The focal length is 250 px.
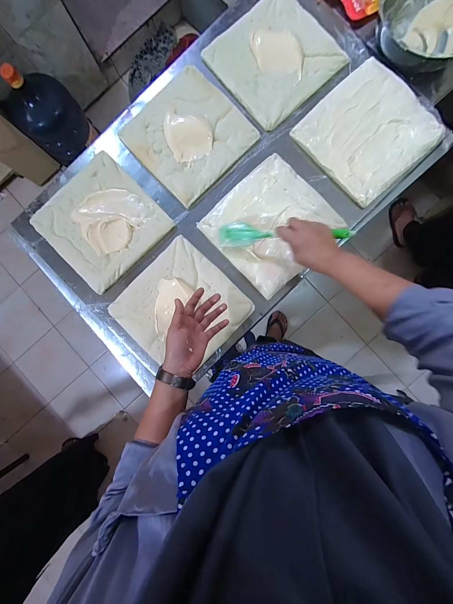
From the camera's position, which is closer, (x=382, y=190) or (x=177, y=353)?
(x=177, y=353)

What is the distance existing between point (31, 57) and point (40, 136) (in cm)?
34.3

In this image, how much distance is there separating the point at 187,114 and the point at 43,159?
1.245m

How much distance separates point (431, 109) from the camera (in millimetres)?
600

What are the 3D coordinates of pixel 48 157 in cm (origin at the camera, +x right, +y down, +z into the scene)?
(-97.9, -79.5, 140.1)

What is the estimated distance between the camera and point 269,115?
61.4 cm

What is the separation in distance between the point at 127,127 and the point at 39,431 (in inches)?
70.93

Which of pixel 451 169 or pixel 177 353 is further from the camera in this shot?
pixel 451 169

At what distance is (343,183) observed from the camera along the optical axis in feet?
1.956

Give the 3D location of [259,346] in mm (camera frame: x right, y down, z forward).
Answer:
(74, 102, 583)

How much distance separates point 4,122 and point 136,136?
3.427ft

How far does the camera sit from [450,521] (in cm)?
14.6

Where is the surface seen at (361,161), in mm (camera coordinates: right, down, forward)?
(314, -327, 593)

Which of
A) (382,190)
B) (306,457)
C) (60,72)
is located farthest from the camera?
(60,72)

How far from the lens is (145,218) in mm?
610

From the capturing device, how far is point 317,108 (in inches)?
23.68

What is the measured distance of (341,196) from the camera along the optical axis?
24.28 inches

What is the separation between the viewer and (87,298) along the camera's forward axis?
619 mm

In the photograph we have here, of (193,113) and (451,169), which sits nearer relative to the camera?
(193,113)

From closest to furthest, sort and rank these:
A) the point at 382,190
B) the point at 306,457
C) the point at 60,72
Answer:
the point at 306,457 → the point at 382,190 → the point at 60,72

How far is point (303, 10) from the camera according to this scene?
2.019 feet

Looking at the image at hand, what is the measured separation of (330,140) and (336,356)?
1.093 m

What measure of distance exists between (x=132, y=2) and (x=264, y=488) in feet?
7.522
